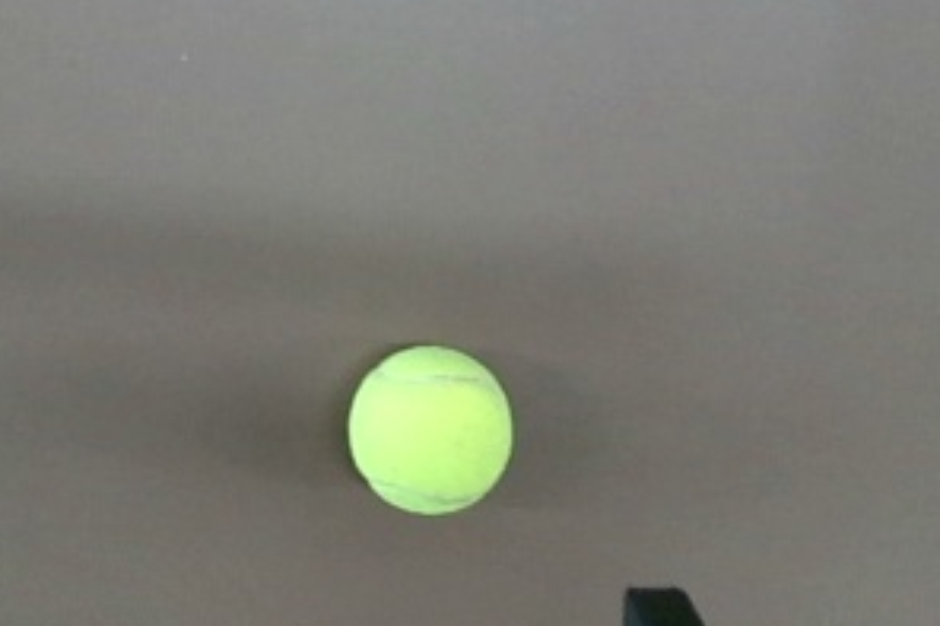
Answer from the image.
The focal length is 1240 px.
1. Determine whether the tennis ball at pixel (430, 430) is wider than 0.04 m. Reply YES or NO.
YES.
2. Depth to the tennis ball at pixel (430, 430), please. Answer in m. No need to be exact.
Roughly 0.47 m from the viewpoint.
